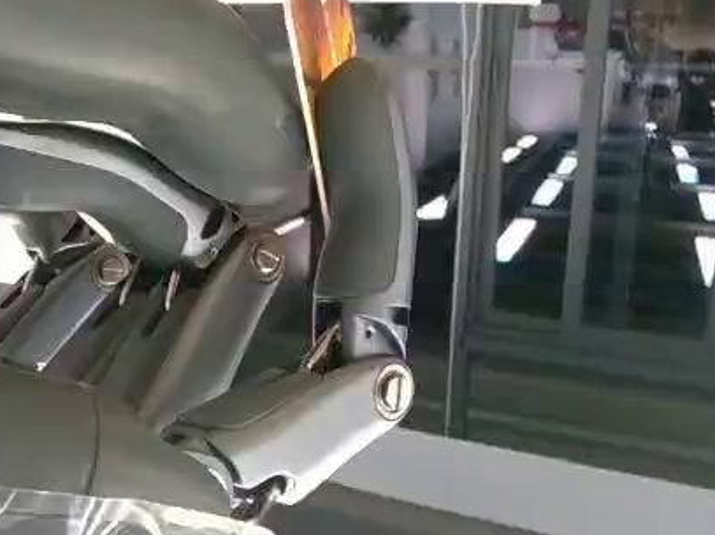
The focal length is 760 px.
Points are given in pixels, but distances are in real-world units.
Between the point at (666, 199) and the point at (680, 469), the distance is one hundred eighteen centimetres.
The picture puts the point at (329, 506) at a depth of three hundred fifty-four centimetres.
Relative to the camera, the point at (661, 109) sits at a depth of three hundred twenty-three centimetres.
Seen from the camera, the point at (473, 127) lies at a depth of three hundred forty-one centimetres.
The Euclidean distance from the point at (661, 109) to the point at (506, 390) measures one hundred forty-one centimetres.
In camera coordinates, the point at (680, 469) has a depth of three hundred thirty-nine centimetres.
